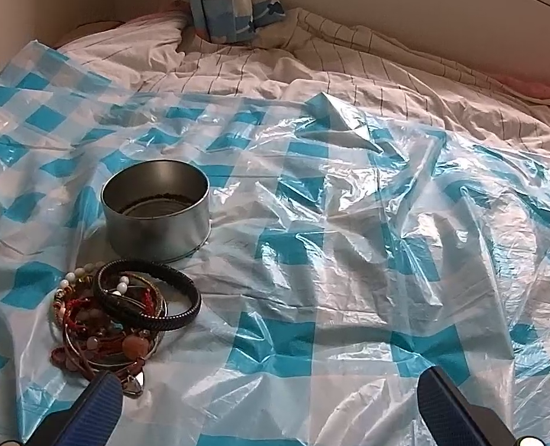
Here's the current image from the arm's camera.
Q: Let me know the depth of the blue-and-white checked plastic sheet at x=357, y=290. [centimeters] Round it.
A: 28 centimeters
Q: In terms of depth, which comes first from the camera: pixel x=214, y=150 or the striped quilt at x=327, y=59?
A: pixel x=214, y=150
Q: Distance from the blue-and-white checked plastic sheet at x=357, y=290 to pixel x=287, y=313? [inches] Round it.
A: 2 inches
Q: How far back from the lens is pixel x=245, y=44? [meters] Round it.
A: 0.99 meters
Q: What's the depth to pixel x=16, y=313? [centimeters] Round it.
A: 20 centimeters
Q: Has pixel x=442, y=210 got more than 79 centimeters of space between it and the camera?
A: no
